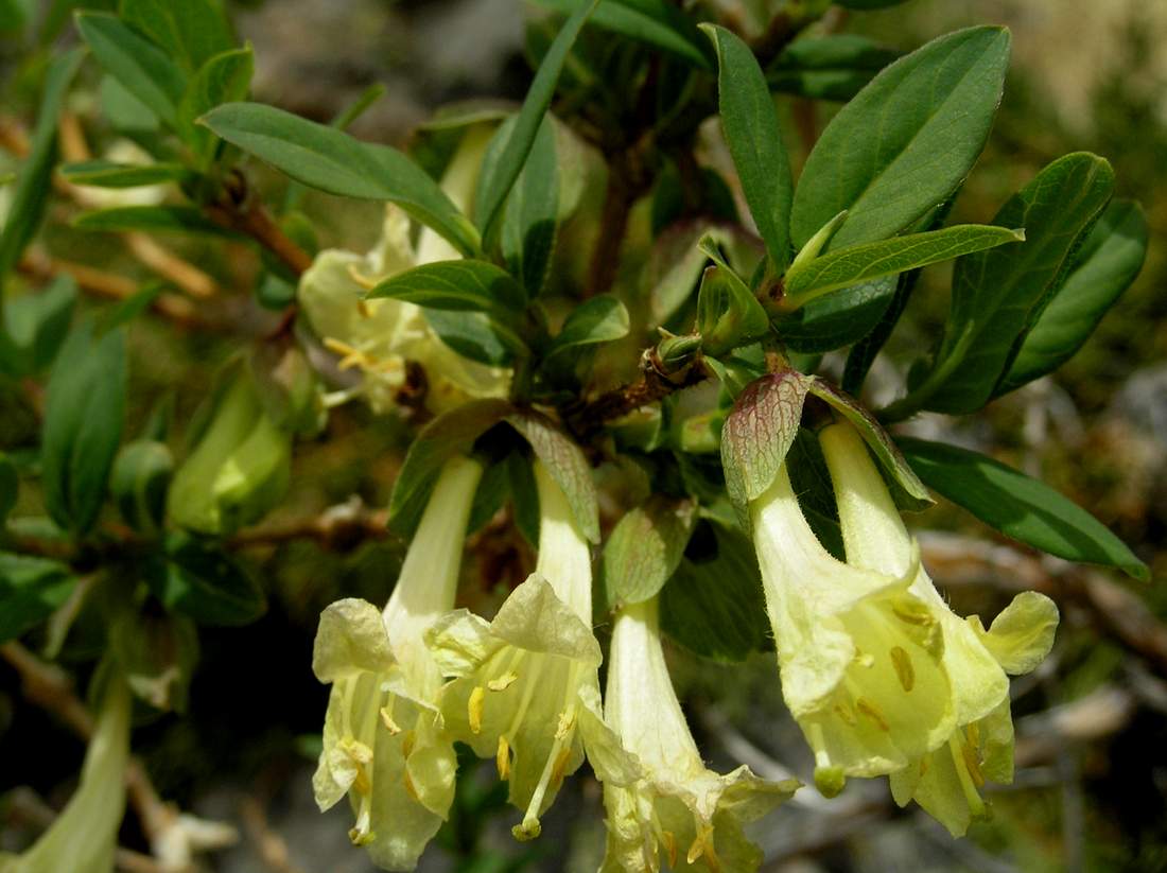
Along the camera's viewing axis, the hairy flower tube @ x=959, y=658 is 103 millimeters out.
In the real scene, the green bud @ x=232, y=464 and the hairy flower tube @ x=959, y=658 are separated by 71 millimeters, point to point.
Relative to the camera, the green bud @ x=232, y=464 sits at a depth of 146 millimeters.
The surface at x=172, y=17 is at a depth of 136 millimeters.
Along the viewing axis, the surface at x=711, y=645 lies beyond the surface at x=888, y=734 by 22 millimeters.
